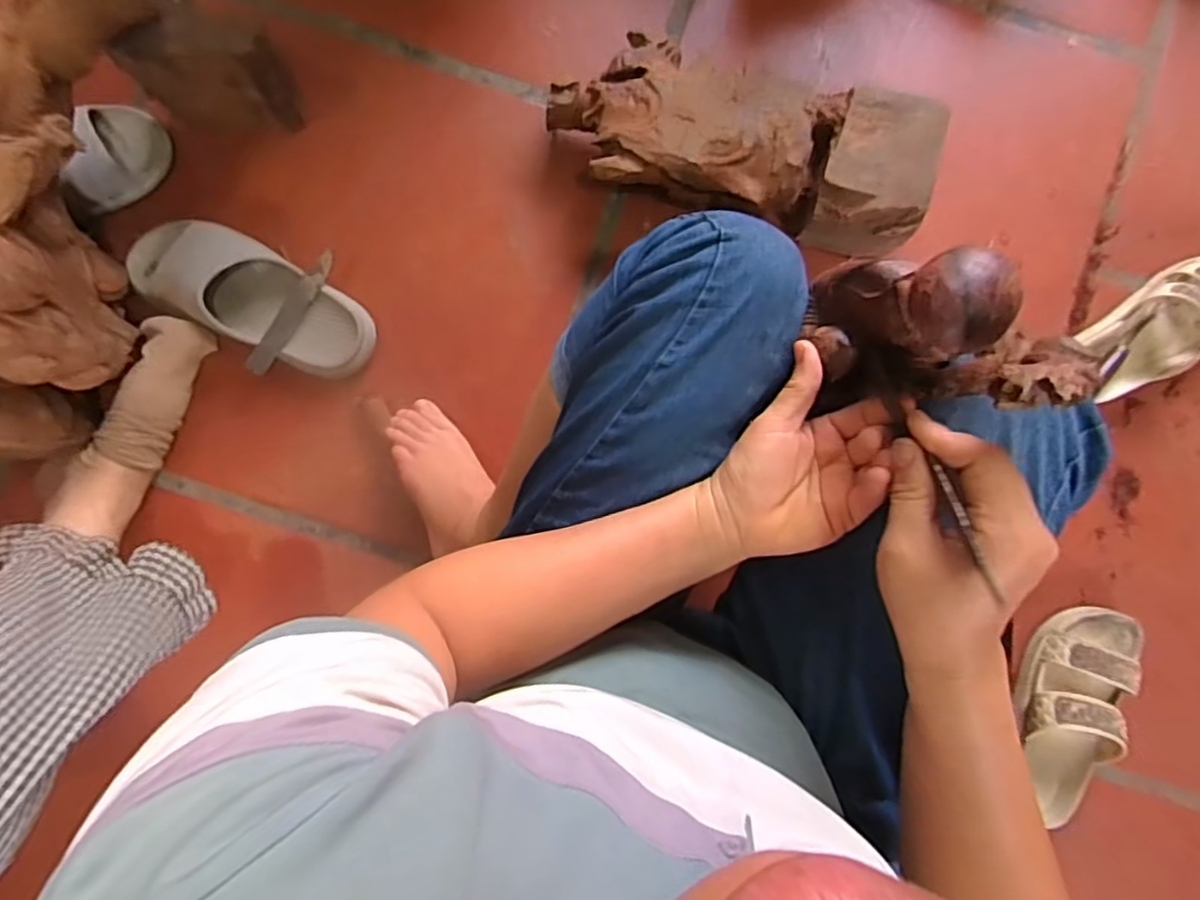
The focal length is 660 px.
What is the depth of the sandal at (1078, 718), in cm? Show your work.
Edges: (1092, 606), (1050, 830)
Physical size ≈ 22.6 cm
Size in the image = √((1092 − 1050)² + (830 − 606)²) = 228 px
Distance = focal length × physical size ÷ size in the image = 660 × 22.6 ÷ 228 = 65.4 cm
